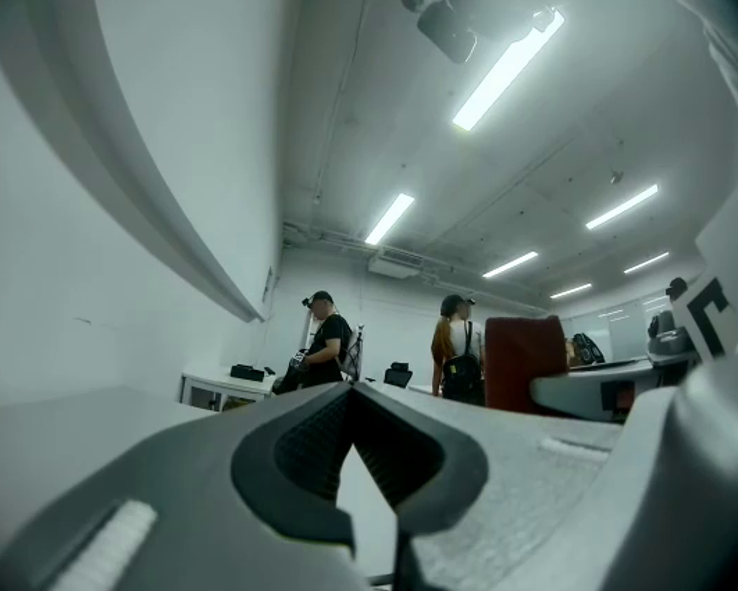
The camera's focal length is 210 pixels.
Need depth of pixel (445, 200) from the camera. Answer in cm. A rough figure will do. Don't use digits. Two hundred eighty centimetres.
Let me know the depth of pixel (428, 223). Answer in cm. A rough figure will do. Don't use digits. Three hundred thirty-four centimetres.
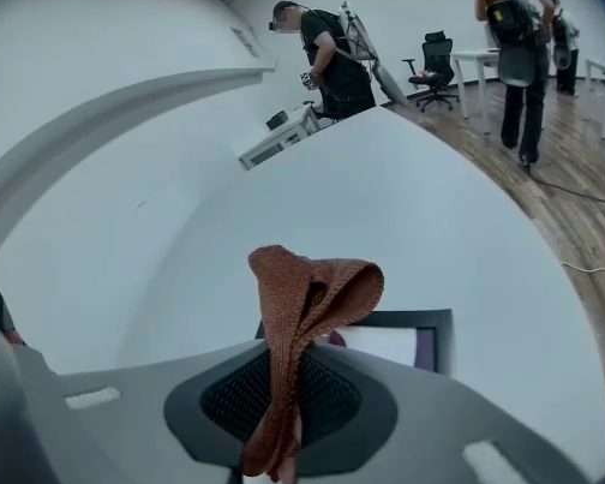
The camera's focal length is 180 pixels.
Need depth of pixel (435, 306) from the camera. Answer in cm. A rough figure will do. Don't use digits. Fourteen centimetres.
Let me know the depth of pixel (429, 228). Answer in cm. A rough figure will do. Don't use digits. Nineteen centimetres.
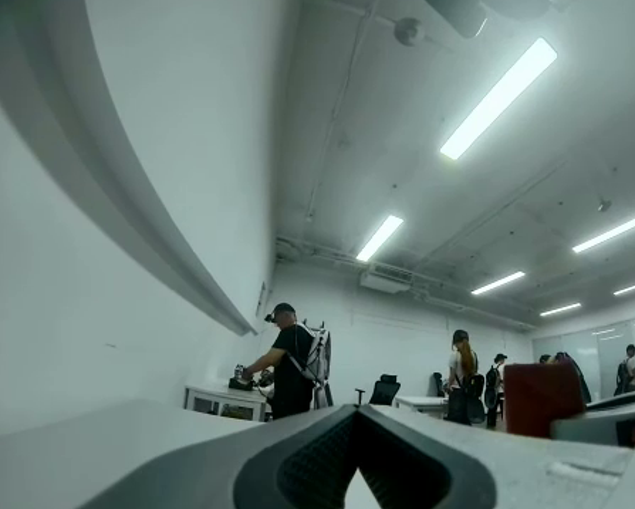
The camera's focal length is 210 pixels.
Need depth of pixel (175, 268) from the camera. Answer in cm. A rough figure will do. Don't use digits. One hundred ten centimetres.
Let me know the depth of pixel (429, 314). Answer in cm. A rough figure will do. Don't use digits. Four hundred eighteen centimetres.
